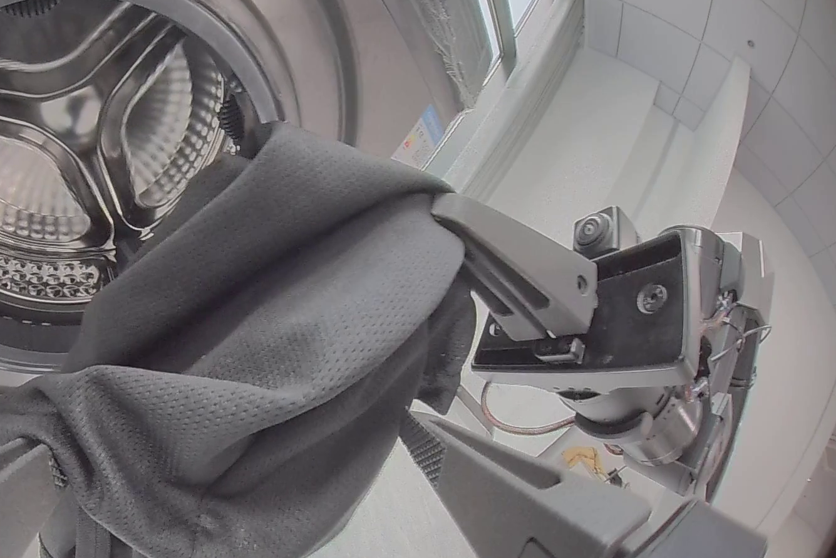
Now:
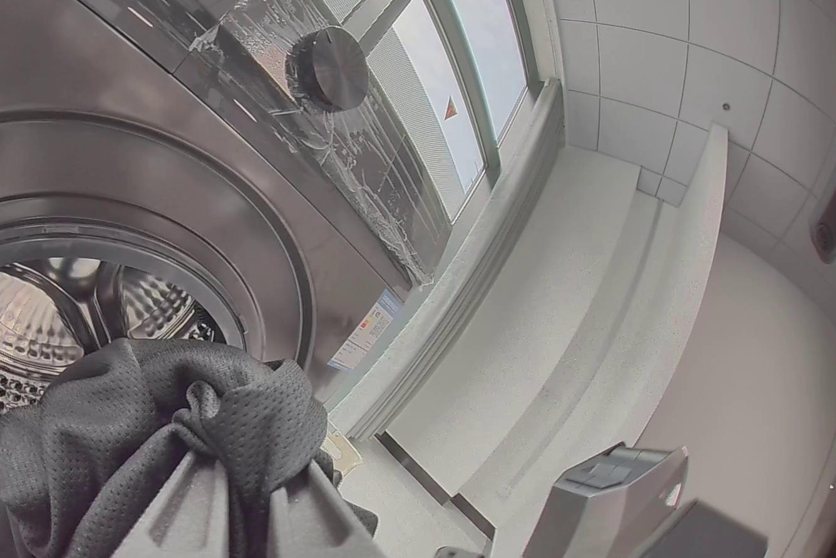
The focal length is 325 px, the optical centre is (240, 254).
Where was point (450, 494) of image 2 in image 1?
hidden
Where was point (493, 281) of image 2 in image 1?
[503, 175]
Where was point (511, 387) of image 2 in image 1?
hidden
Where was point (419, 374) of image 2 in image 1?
hidden
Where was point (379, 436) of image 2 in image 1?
hidden
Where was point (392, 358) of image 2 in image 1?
hidden
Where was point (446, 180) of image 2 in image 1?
hidden
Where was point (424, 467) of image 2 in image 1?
hidden
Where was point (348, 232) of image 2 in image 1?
[397, 13]
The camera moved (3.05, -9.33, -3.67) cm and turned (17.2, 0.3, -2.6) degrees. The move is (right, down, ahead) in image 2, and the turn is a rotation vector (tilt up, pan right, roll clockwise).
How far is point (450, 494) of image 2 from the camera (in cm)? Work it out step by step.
In image 1: hidden, so can't triangulate
Estimated depth ≈ 158.5 cm
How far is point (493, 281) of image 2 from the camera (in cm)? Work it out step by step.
In image 1: (503, 175)
Lens distortion: too large to triangulate
Estimated depth ≈ 191.3 cm
